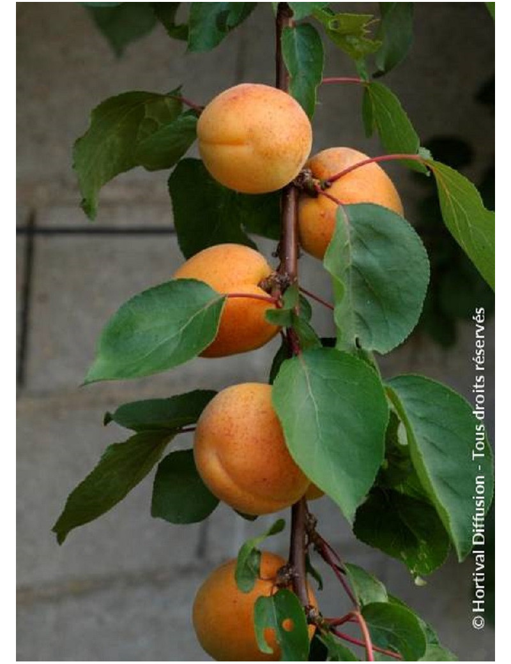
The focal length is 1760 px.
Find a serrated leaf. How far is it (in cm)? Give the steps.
Location: (444, 452)
Edge pixels: (418, 377), (471, 548)
Apparent size = sqrt((471 - 418)^2 + (548 - 377)^2) = 179 px
Real size ≈ 7.2 cm
Depth = focal length * real size / apparent size = 1760 * 7.2 / 179 = 70.8 cm
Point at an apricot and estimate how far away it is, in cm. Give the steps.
Location: (246, 451)
Edge pixels: (221, 391), (270, 511)
Apparent size = sqrt((270 - 221)^2 + (511 - 391)^2) = 130 px
Real size ≈ 5.1 cm
Depth = focal length * real size / apparent size = 1760 * 5.1 / 130 = 69.0 cm
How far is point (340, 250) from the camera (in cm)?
70.7
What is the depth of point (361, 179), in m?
0.74
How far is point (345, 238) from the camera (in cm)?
71.0
